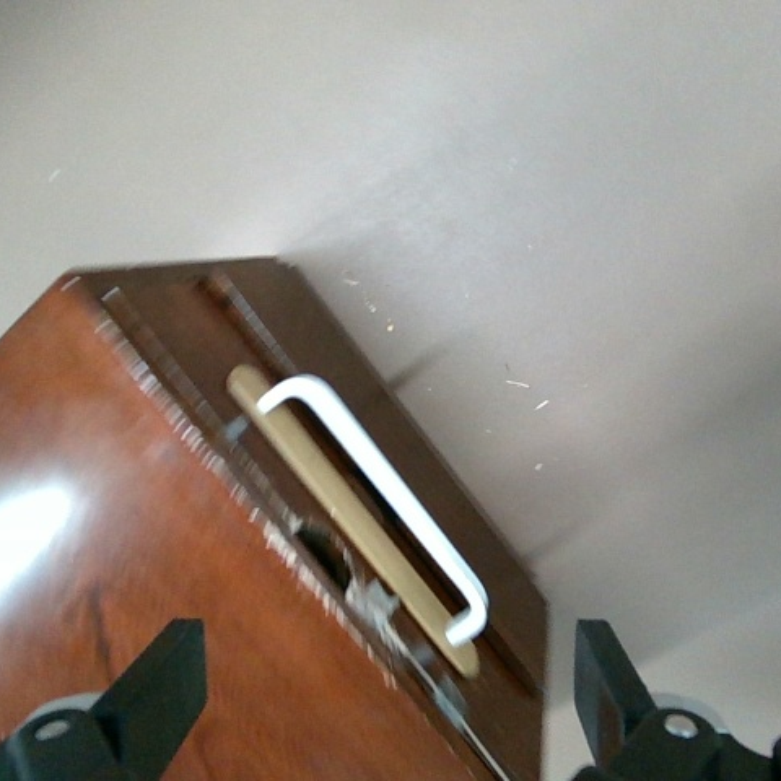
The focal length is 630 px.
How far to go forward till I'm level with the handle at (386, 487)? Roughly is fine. around 15 cm
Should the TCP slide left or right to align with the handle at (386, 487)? left
